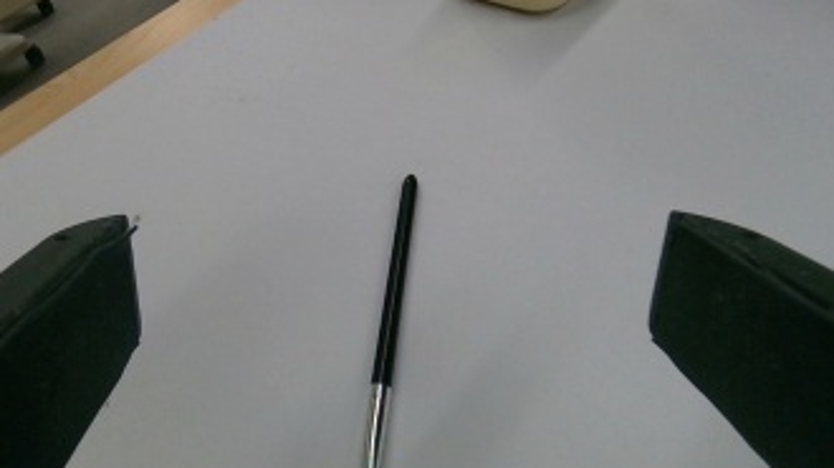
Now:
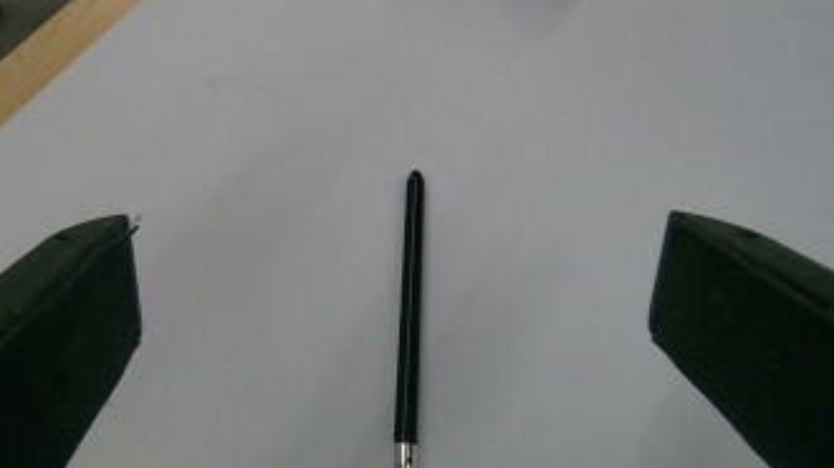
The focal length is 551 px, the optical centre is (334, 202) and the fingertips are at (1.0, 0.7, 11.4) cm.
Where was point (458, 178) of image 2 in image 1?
[451, 184]
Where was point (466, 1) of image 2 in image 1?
[467, 52]
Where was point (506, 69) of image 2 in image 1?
[498, 104]
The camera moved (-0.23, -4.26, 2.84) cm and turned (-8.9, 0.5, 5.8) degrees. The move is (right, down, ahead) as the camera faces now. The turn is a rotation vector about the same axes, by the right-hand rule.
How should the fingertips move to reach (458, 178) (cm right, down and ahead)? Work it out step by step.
Match in image 1: (451, 184)
Lens distortion: small
Without the rotation = (451, 184) rotated by (8.9, -0.5, -5.8) degrees = (441, 86)
Parallax in y = 86 - 178 = -92 px
Pixels from centre = 86 - 202 = -116 px
Depth = (focal length * move down - pixels from centre * move ahead) / parallax = (551 * (-4.26) - (-116) * 2.84) / (-92) = (-2347.26 - (-329.44)) / (-92) = -2017.82 / (-92) = 21.9 cm
Right of the camera = (x - centre x) * depth / focal length = (458 - 334) * 21.9 / 551 = 4.9 cm
Down from the camera = (y - centre y) * depth / focal length = (178 - 202) * 21.9 / 551 = -1.0 cm
From the fingertips = (right, down, depth) - fingertips = (4.9, -1.0, 21.9) - (1.0, 0.7, 11.4) = (3.9, -1.7, 10.5) cm
Between the fingers? no
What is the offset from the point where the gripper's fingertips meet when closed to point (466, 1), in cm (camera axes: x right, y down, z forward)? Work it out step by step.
Match in image 1: (467, 52)
Lens distortion: small
Without the rotation = (467, 52) rotated by (8.9, -0.5, -5.8) degrees = (448, -58)
Parallax in y = -58 - 1 = -59 px
Pixels from centre = -58 - 202 = -260 px
Depth = (focal length * move down - pixels from centre * move ahead) / parallax = (551 * (-4.26) - (-260) * 2.84) / (-59) = (-2347.26 - (-738.4)) / (-59) = -1608.86 / (-59) = 27.3 cm
Right of the camera = (x - centre x) * depth / focal length = (466 - 334) * 27.3 / 551 = 6.5 cm
Down from the camera = (y - centre y) * depth / focal length = (1 - 202) * 27.3 / 551 = -10.0 cm
From the fingertips = (right, down, depth) - fingertips = (6.5, -10.0, 27.3) - (1.0, 0.7, 11.4) = (5.5, -10.7, 15.9) cm
Between the fingers? no
